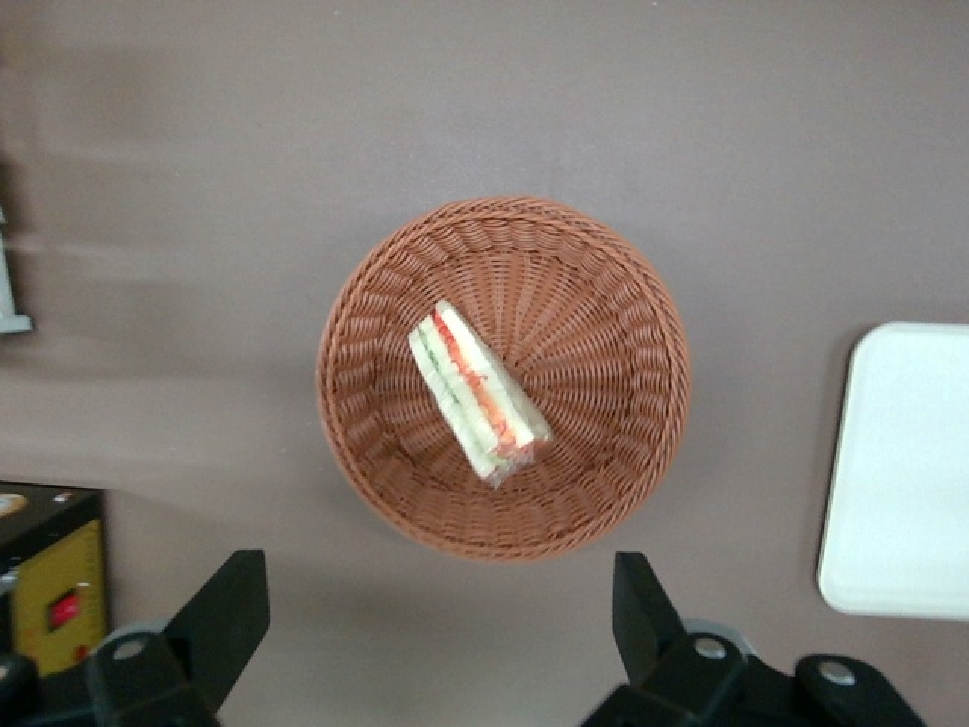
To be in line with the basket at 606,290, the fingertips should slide 110 mm right.
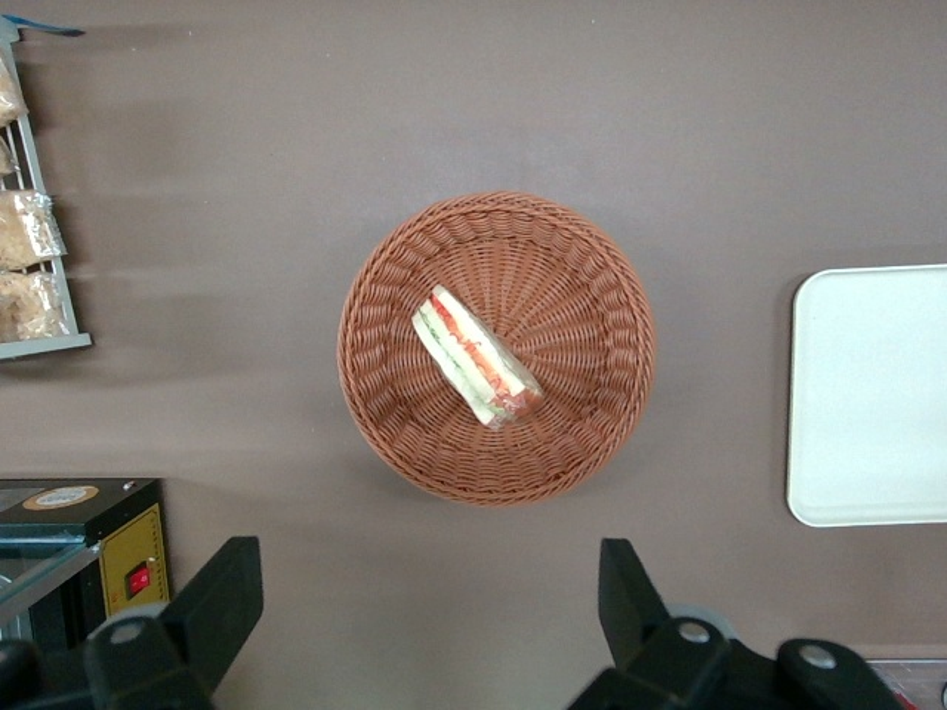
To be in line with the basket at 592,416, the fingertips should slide 128 mm right.
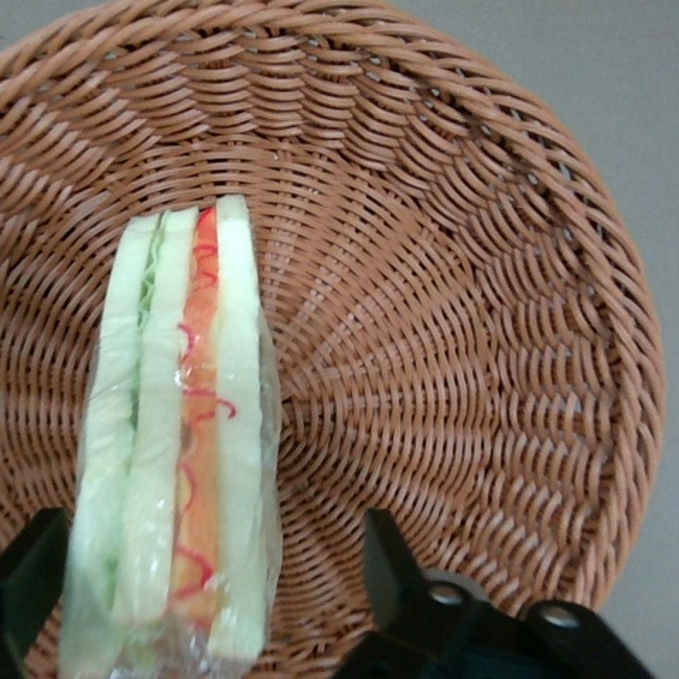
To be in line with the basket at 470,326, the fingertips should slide 99 mm right.
